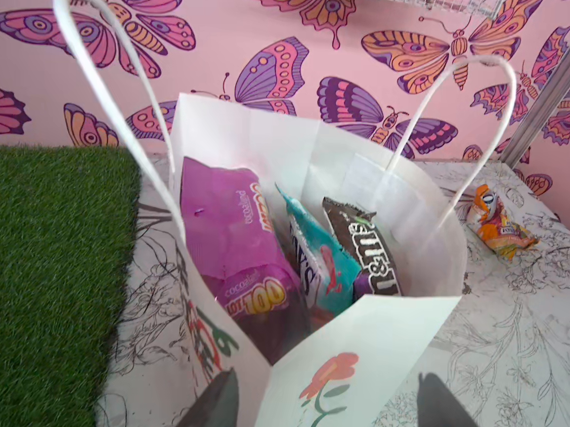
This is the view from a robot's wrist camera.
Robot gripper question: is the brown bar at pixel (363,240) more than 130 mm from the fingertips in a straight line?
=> Yes
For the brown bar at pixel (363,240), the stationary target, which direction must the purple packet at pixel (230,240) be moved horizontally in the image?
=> Right
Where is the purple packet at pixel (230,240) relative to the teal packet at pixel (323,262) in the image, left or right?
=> Left
